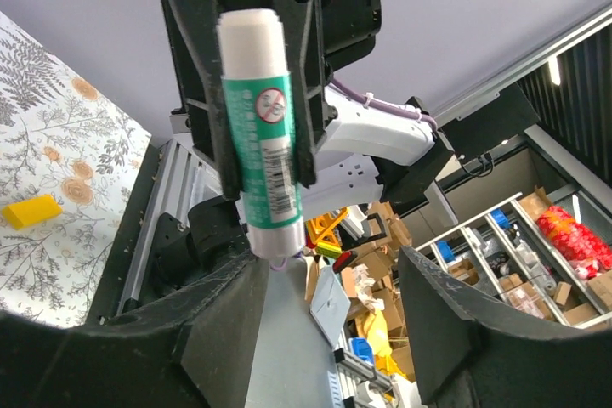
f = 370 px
Q1. Relative to the hand, does the glue stick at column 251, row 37 fall on the left or right?
A1. Left.

Q2. Relative to the hand, does the yellow block at column 25, row 212 fall on the left or right?
A2. Left.

Q3. Please estimate how far the yellow block at column 25, row 212 lies ahead of the gripper tips along its pointing axis. No need to be exact.
A3. Around 16 cm.

